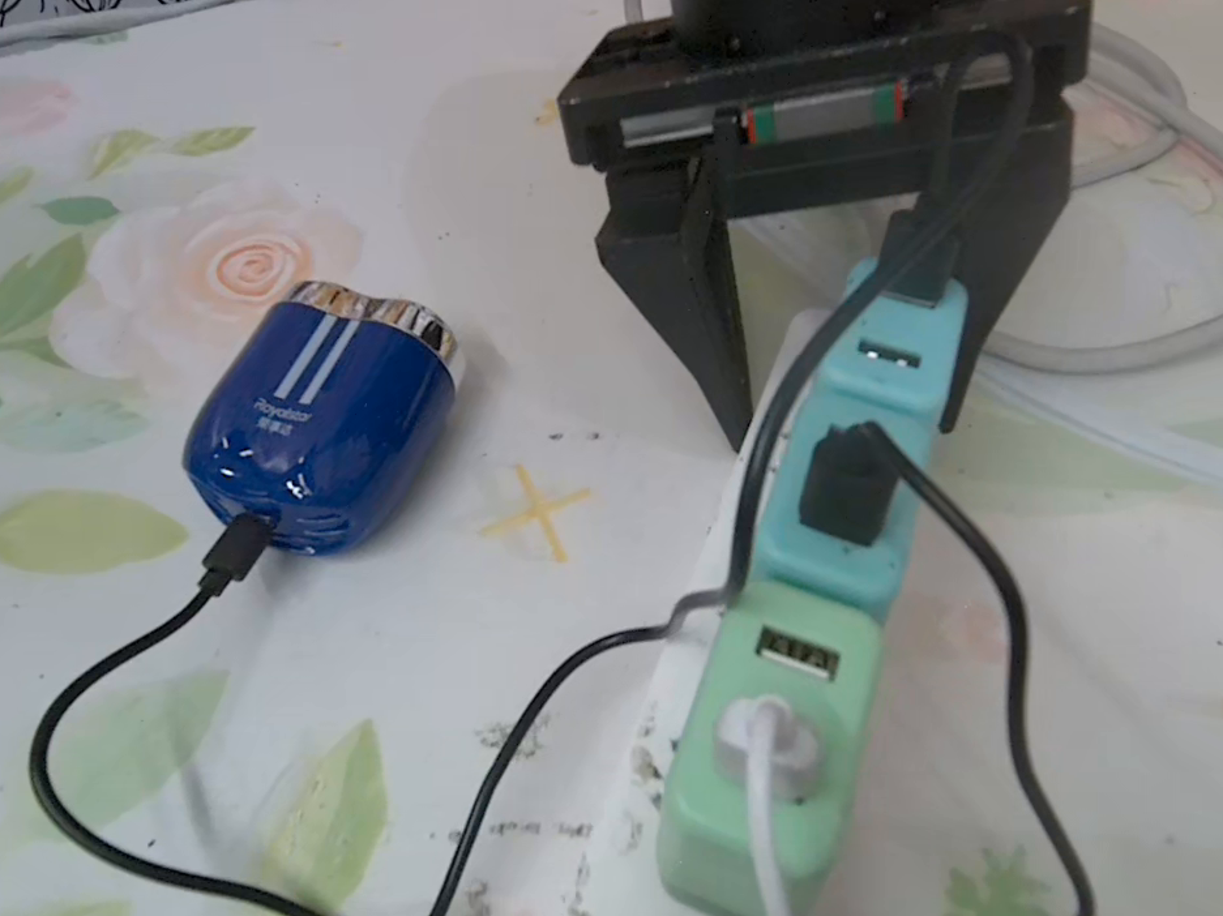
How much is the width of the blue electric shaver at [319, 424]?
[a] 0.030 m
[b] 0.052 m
b
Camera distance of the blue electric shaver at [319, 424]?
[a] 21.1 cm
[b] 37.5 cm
a
